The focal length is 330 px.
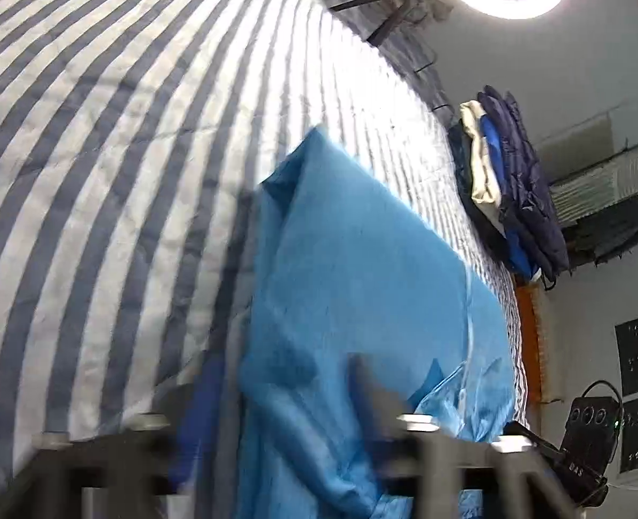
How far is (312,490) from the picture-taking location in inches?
4.64

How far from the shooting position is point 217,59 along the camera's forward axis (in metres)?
0.217

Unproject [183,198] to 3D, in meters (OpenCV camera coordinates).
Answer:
(-0.070, -0.032, 0.160)

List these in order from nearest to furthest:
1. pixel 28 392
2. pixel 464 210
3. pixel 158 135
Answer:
pixel 28 392 < pixel 158 135 < pixel 464 210

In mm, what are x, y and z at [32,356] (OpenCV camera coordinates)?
(-108, 36, 87)

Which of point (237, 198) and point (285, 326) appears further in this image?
point (237, 198)

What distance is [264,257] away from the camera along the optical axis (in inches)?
6.95

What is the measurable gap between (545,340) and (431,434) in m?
2.121

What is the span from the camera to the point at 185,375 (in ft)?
0.435

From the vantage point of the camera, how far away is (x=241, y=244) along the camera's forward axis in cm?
17.9

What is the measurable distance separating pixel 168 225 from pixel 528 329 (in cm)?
206.3

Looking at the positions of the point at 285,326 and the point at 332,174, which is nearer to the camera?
the point at 285,326

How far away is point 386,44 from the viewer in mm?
735

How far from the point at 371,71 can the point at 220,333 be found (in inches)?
18.84

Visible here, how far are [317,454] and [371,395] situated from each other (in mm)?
55

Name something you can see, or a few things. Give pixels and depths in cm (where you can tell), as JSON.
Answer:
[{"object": "striped bed", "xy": [39, 205], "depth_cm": 10.4}, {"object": "bright blue garment", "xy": [359, 286]}]

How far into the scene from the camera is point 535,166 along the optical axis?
50.5 cm

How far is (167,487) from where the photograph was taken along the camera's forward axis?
0.183ft
